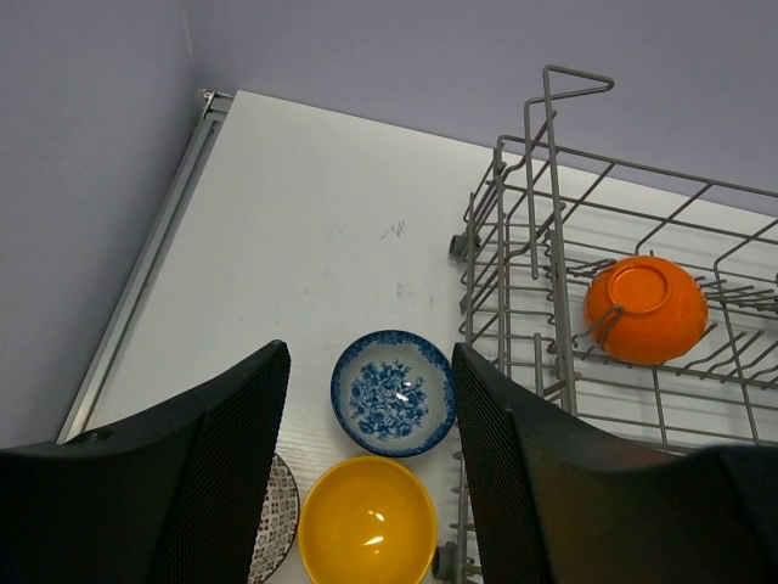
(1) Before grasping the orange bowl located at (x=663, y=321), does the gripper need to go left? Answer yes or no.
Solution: No
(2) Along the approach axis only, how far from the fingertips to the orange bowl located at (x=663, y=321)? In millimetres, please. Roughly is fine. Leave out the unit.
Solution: 185
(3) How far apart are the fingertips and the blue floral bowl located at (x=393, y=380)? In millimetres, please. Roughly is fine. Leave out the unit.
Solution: 343
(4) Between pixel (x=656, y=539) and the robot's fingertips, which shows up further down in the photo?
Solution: Pixel (x=656, y=539)
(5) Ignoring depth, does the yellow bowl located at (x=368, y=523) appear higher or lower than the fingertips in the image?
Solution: Lower
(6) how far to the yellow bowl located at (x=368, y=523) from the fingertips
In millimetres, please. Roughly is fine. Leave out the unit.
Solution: 318
